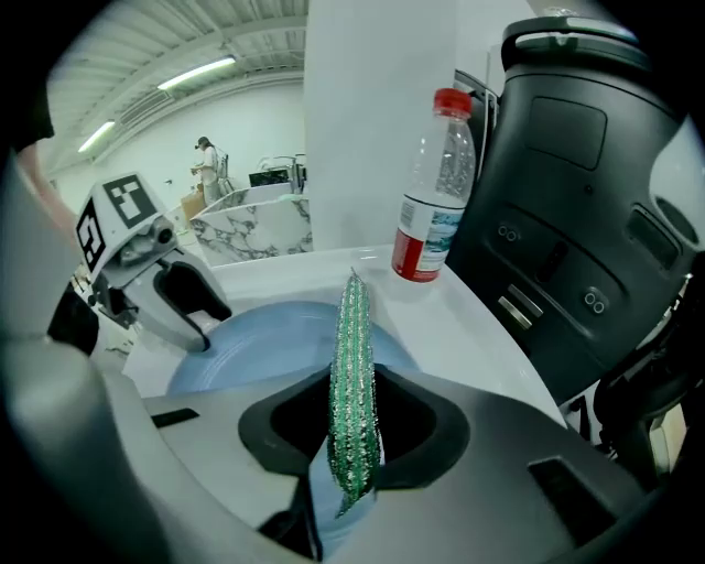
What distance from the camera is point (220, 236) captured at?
0.509 meters

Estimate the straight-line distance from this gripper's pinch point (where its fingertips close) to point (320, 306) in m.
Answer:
0.104

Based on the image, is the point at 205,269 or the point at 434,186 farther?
the point at 205,269

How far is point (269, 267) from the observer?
24.9cm

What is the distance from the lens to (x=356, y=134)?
0.662 feet

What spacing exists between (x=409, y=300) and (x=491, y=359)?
0.122 metres

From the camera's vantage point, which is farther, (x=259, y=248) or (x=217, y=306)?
(x=259, y=248)

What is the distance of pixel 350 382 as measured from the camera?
0.078 meters

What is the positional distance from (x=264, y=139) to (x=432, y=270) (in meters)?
3.861

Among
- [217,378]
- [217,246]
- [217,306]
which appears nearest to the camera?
[217,378]

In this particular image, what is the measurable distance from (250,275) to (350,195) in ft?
0.697

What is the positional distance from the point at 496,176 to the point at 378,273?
14.99 inches

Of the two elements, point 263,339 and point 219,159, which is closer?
point 263,339

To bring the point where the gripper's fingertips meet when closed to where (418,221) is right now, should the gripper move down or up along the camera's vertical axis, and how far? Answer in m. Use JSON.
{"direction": "up", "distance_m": 0.112}

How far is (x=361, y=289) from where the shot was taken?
4.76 inches

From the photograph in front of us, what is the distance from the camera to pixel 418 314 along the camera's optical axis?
0.657 ft

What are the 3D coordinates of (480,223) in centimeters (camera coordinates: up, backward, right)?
(15.5, -35.5, 32.4)

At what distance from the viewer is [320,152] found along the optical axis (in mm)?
209

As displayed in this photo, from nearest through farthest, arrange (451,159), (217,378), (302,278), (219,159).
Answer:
(451,159) < (217,378) < (302,278) < (219,159)

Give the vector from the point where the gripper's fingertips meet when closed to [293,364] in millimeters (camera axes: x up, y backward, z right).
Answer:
(-36, -60, -60)

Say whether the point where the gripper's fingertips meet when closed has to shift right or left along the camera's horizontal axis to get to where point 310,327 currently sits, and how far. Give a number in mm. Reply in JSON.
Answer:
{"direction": "left", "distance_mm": 45}

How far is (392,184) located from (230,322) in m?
0.325

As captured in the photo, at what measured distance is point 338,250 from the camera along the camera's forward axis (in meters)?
0.280

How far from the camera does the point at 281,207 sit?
513 mm

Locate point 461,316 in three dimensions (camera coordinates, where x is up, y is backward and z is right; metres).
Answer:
(-0.042, -0.183, 0.131)

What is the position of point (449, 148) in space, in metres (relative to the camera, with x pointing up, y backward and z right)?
(0.111, -0.103, 0.078)
